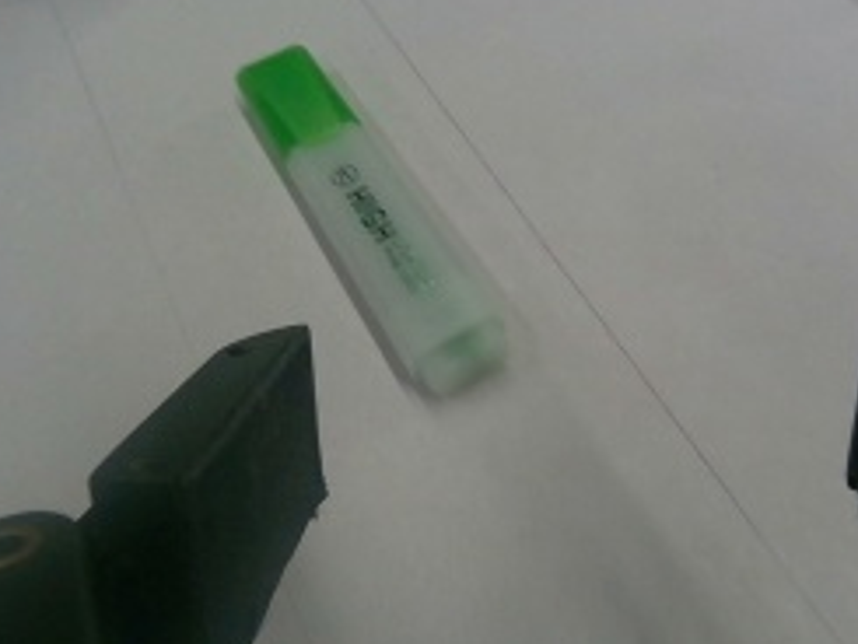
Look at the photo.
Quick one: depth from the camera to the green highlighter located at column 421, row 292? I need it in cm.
17.8cm
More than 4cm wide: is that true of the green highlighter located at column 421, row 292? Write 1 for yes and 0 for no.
0
